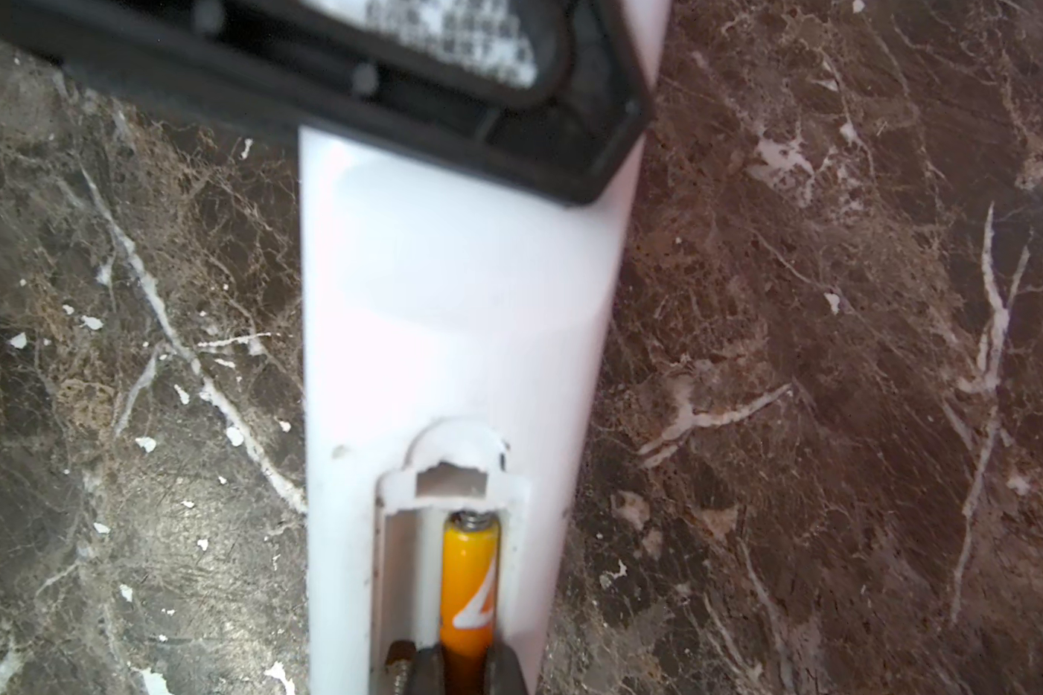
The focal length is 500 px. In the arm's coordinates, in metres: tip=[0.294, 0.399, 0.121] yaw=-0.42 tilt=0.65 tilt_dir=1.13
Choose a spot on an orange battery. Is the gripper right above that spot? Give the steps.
Orange battery: pixel (468, 576)
Going straight down, the gripper lands at: (449, 577)
Error right in the picture ~ 0.003 m
Error up in the picture ~ 0.019 m
Picture right, in the arm's axes = (cos(yaw), sin(yaw)) = (cos(-0.42), sin(-0.42)) = (0.913, -0.408)
Picture up, in the arm's axes = (-sin(yaw), cos(yaw)) = (0.408, 0.913)
Move = error right * picture right + error up * picture up = 0.003 * (0.913, -0.408) + 0.019 * (0.408, 0.913) = (0.010, 0.016) m
New position = tip + move = (0.294, 0.399) + (0.010, 0.016) = (0.304, 0.415) m
Distance to move = sqrt(0.010**2 + 0.016**2) = 0.019 m
Lined up (within 0.02 m)? 0.019 < 0.02, so yes
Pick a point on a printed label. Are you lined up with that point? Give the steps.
Printed label: pixel (450, 10)
Going straight down, the gripper lands at: (449, 577)
Error right in the picture ~ -0.001 m
Error up in the picture ~ 0.075 m
Picture right, in the arm's axes = (cos(yaw), sin(yaw)) = (cos(-0.42), sin(-0.42)) = (0.913, -0.408)
Picture up, in the arm's axes = (-sin(yaw), cos(yaw)) = (0.408, 0.913)
Move = error right * picture right + error up * picture up = -0.001 * (0.913, -0.408) + 0.075 * (0.408, 0.913) = (0.030, 0.069) m
New position = tip + move = (0.294, 0.399) + (0.030, 0.069) = (0.324, 0.468) m
Distance to move = sqrt(0.030**2 + 0.069**2) = 0.075 m
Lined up (within 0.02 m)? 0.075 >= 0.02, so no
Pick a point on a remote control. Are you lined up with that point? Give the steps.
Remote control: pixel (446, 297)
Going straight down, the gripper lands at: (449, 577)
Error right in the picture ~ -0.002 m
Error up in the picture ~ 0.055 m
Picture right, in the arm's axes = (cos(yaw), sin(yaw)) = (cos(-0.42), sin(-0.42)) = (0.913, -0.408)
Picture up, in the arm's axes = (-sin(yaw), cos(yaw)) = (0.408, 0.913)
Move = error right * picture right + error up * picture up = -0.002 * (0.913, -0.408) + 0.055 * (0.408, 0.913) = (0.021, 0.051) m
New position = tip + move = (0.294, 0.399) + (0.021, 0.051) = (0.315, 0.450) m
Distance to move = sqrt(0.021**2 + 0.051**2) = 0.055 m
Lined up (within 0.02 m)? 0.055 >= 0.02, so no
